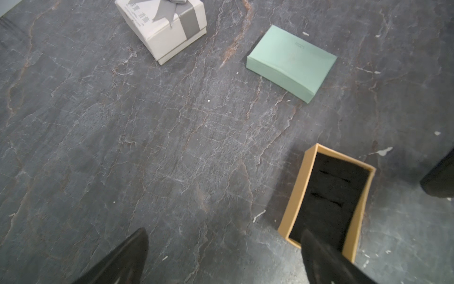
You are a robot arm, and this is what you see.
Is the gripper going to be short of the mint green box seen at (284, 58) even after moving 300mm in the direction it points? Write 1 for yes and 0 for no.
0
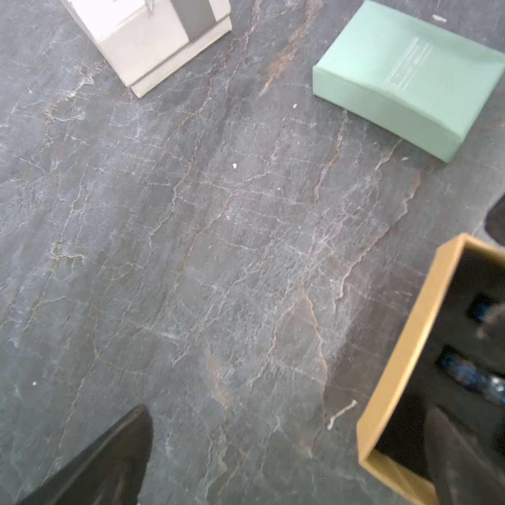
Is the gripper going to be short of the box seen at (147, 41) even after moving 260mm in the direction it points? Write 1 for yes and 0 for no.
0
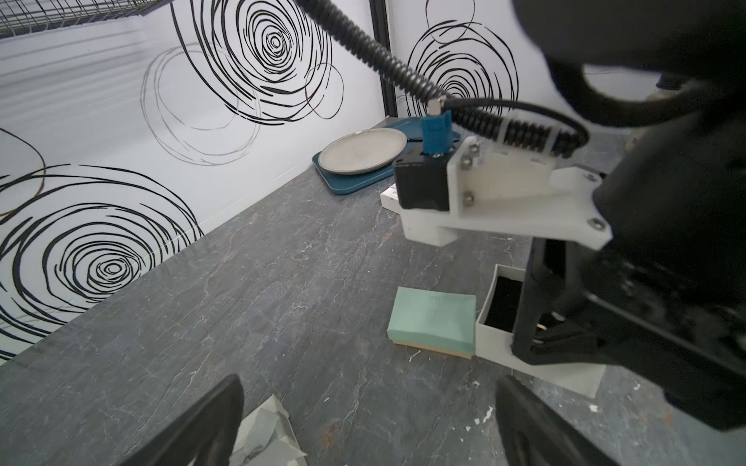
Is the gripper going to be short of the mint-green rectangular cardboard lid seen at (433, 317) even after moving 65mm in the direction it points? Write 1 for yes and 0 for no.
1
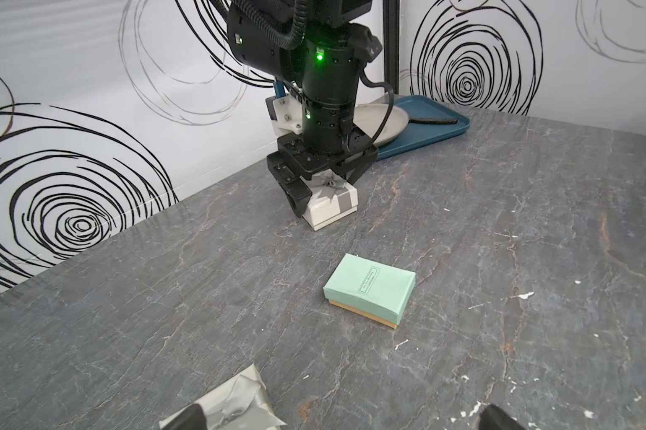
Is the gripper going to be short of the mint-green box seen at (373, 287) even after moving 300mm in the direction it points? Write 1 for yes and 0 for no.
0
